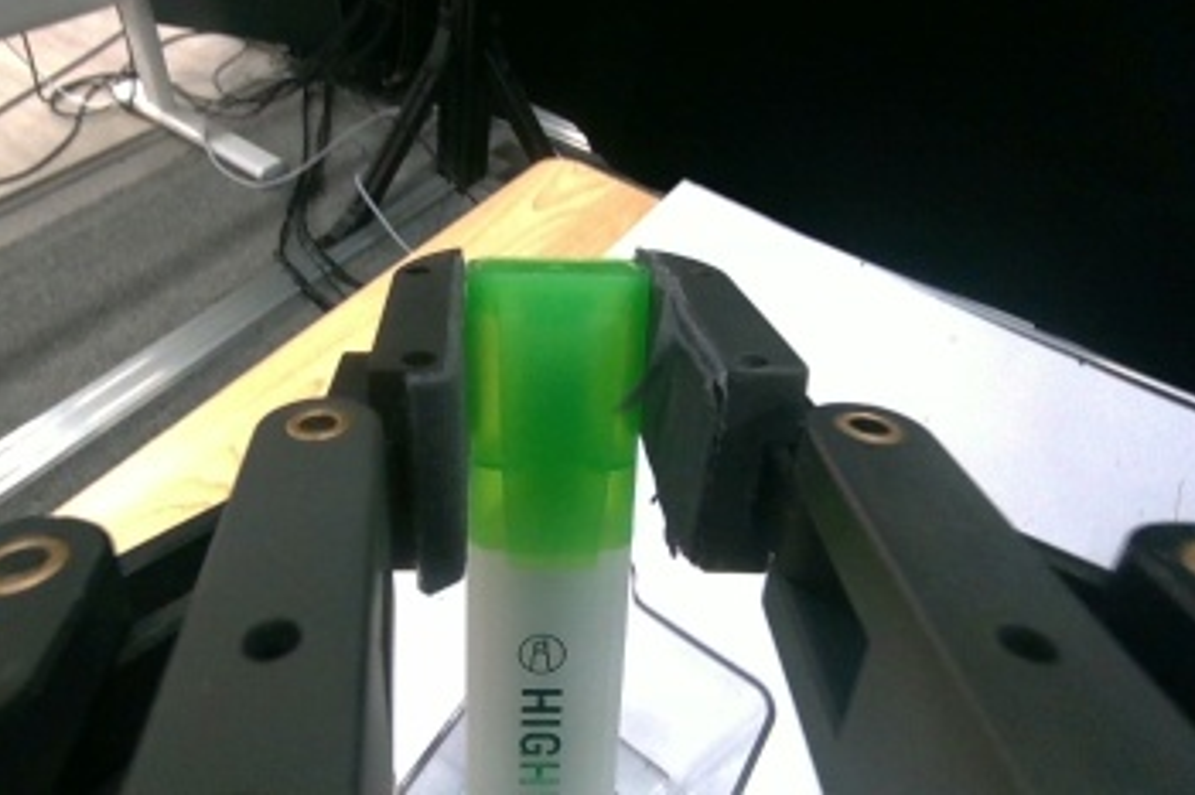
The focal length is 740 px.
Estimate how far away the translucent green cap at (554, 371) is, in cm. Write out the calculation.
Real size ≈ 4.4 cm
Opposite edges: (548, 561), (558, 264)
Apparent size = √((558 - 548)² + (561 - 264)²) = 297 px
Distance from the camera = focal length × real size / apparent size = 740 × 4.4 / 297 = 11.0 cm
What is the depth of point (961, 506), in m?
0.068
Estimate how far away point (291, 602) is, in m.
0.057
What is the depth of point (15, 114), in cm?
169.7
